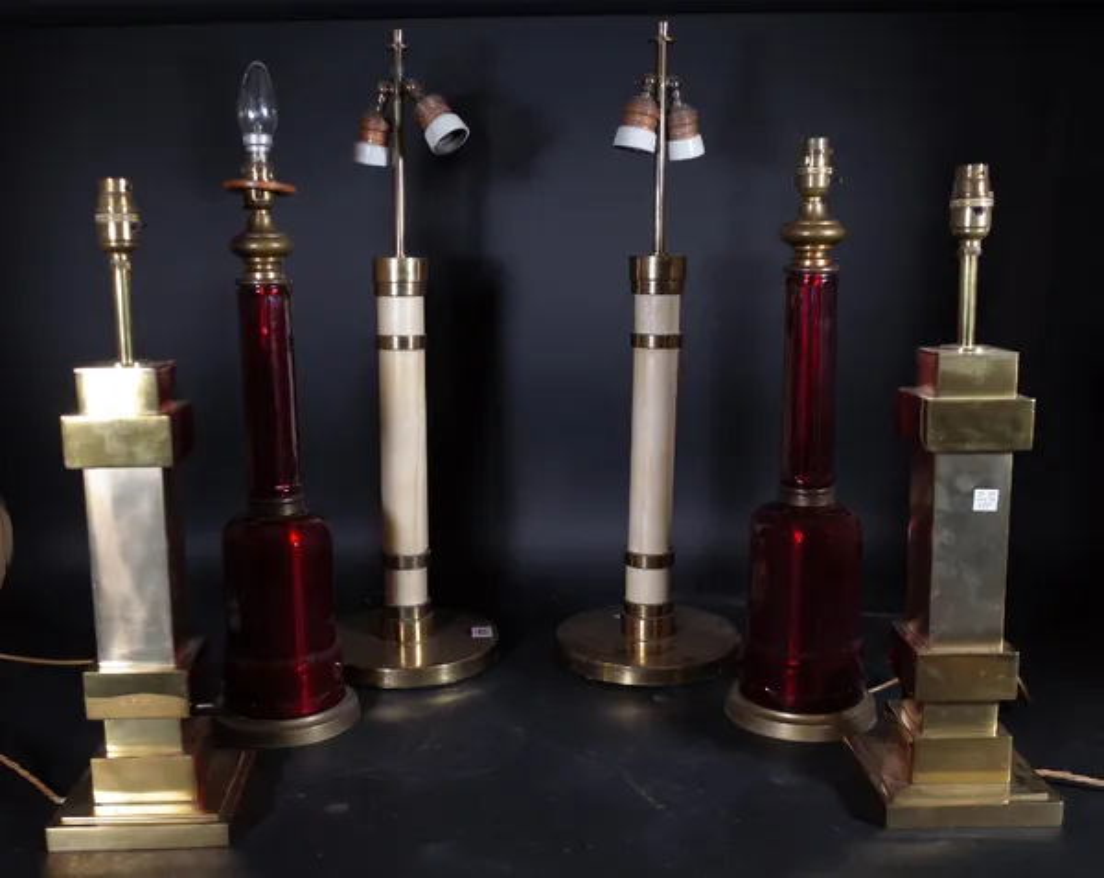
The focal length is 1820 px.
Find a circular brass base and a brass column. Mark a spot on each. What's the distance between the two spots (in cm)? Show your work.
Circular brass base: at (646, 658), depth ≈ 172.8 cm
Brass column: at (140, 599), depth ≈ 142.5 cm
Offset across the image ≈ 42.0 cm
Depth offset = 172.8 - 142.5 = 30.3 cm
Total distance = √(offset across the image² + depth offset²) = √(42.0² + 30.3²) = 51.8 cm
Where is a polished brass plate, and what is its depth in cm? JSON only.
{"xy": [954, 797], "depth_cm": 144.1}
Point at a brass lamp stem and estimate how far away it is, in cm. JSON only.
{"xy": [661, 138], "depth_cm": 172.5}
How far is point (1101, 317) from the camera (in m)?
1.924
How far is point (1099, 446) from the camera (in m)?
1.947
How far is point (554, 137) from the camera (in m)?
1.928
